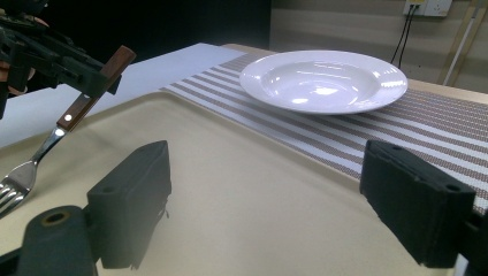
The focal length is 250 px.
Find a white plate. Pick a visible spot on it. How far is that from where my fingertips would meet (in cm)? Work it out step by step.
Where the fingertips would meet: pixel (263, 156), depth: about 11.2 cm
White plate: pixel (309, 82), depth: about 37.9 cm
Ahead = object depth - fingertip depth = 37.9 - 11.2 = 26.7 cm
Right of the fingertips: about 9.1 cm
Down from the fingertips: about -9.4 cm
Straight-line distance = sqrt(ahead^2 + right^2 + down^2) = sqrt(26.7^2 + 9.1^2 + (-9.4)^2) = 29.7 cm
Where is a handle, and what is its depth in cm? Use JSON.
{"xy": [122, 58], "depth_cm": 23.2}
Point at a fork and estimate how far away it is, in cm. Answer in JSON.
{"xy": [17, 183], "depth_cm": 22.2}
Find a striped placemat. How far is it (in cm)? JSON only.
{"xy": [434, 123], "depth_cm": 28.2}
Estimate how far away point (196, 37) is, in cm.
100.6
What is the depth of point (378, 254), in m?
0.161
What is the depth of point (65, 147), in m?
0.286
